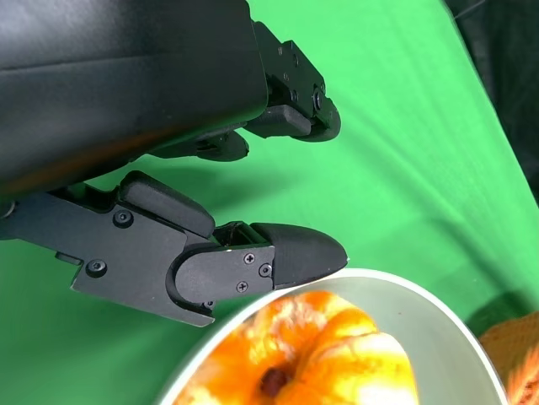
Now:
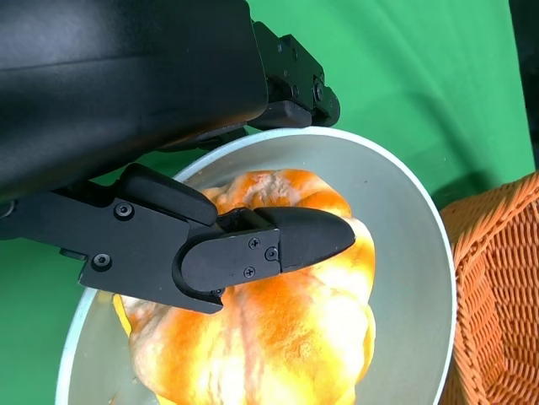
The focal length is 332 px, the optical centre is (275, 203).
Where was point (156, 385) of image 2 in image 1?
out of view
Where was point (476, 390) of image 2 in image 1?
out of view
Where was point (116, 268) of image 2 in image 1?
on the gripper
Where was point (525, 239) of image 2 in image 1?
out of view
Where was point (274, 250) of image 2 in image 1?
moved
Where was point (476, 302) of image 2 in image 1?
out of view
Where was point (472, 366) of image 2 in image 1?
out of view
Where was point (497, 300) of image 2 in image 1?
out of view
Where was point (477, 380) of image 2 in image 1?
out of view
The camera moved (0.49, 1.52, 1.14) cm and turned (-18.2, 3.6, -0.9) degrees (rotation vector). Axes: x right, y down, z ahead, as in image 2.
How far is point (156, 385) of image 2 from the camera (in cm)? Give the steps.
Match in image 1: out of view, so can't triangulate
Depth by eye ≈ 12.3 cm
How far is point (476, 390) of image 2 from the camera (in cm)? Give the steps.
Match in image 1: out of view, so can't triangulate
Depth by eye ≈ 21.9 cm
